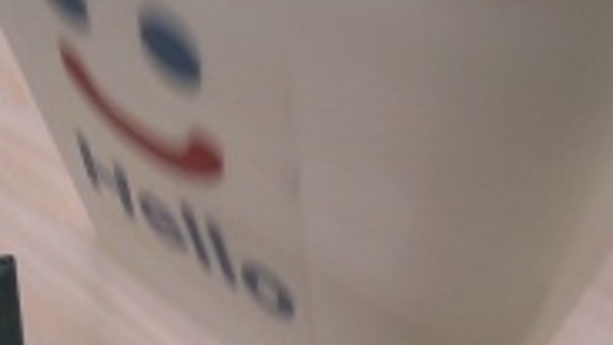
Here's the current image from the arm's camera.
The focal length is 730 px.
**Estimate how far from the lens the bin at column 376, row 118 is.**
Around 10.3 centimetres.

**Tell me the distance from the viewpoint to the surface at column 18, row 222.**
Around 23.2 centimetres.

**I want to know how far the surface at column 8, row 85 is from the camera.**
Around 28.0 centimetres.

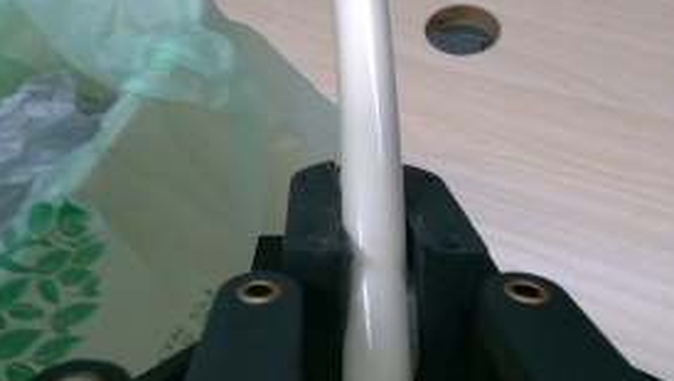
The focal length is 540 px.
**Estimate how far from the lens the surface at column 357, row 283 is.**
Around 7.1 centimetres.

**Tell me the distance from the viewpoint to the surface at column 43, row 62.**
Around 23.1 centimetres.

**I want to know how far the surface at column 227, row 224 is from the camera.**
Around 19.8 centimetres.

